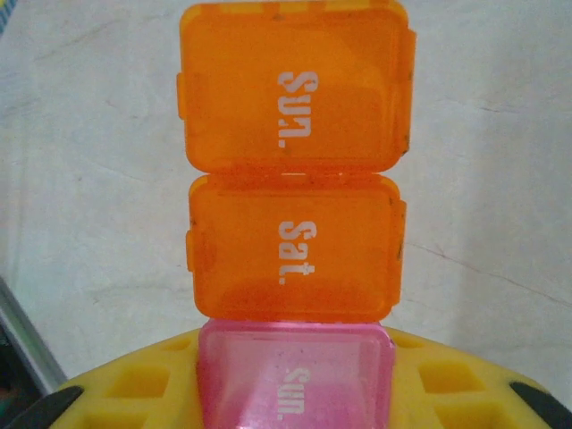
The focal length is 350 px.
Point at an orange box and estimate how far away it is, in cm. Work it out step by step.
Position in the image: (284, 248)
Endpoints: (188, 248), (401, 248)
Size in the image = 401 - 188 = 213 px
True size ≈ 4.0 cm
Depth = focal length · true size / size in the image = 350 · 4.0 / 213 = 6.6 cm
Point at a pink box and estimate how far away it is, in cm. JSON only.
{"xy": [274, 374], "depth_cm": 6.7}
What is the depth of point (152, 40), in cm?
30.2
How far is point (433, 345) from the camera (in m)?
0.078
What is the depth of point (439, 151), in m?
0.191
